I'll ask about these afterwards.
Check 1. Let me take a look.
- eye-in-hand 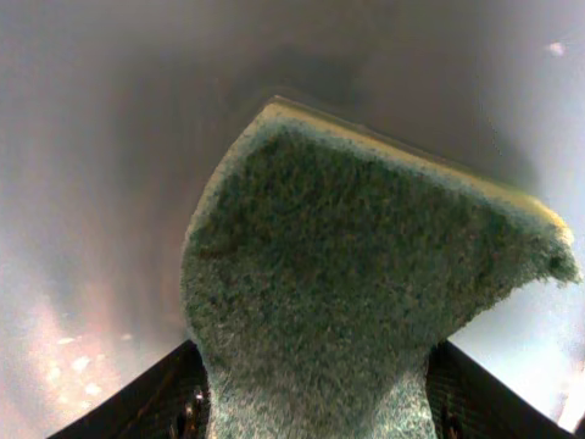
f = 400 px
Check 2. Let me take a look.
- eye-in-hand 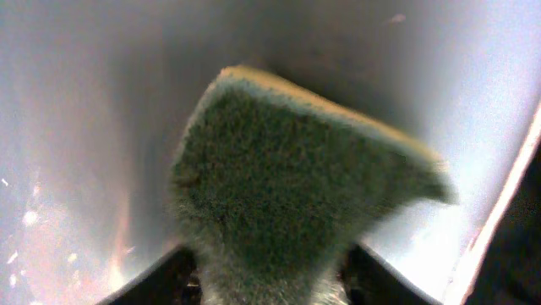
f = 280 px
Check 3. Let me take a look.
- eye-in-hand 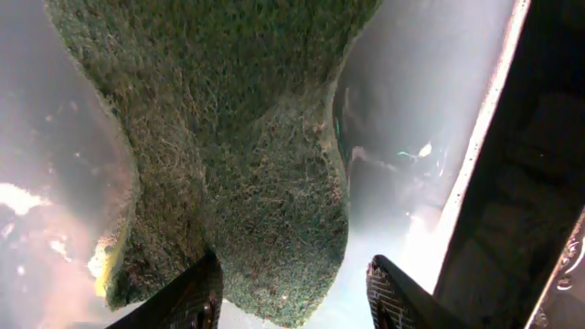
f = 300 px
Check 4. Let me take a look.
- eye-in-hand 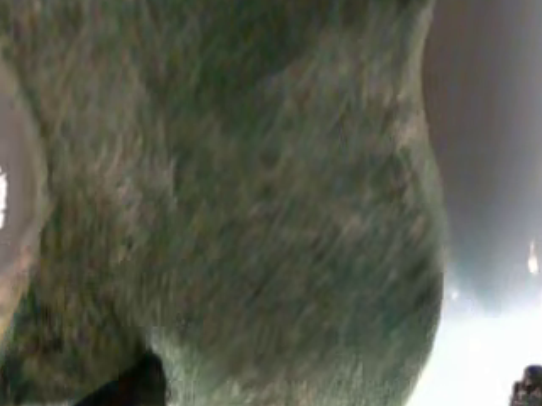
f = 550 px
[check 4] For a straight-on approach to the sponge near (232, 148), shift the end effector 1 cm to the left and 4 cm up.
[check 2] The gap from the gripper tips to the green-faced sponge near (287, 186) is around 3 cm.
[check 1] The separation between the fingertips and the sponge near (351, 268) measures 3 cm.
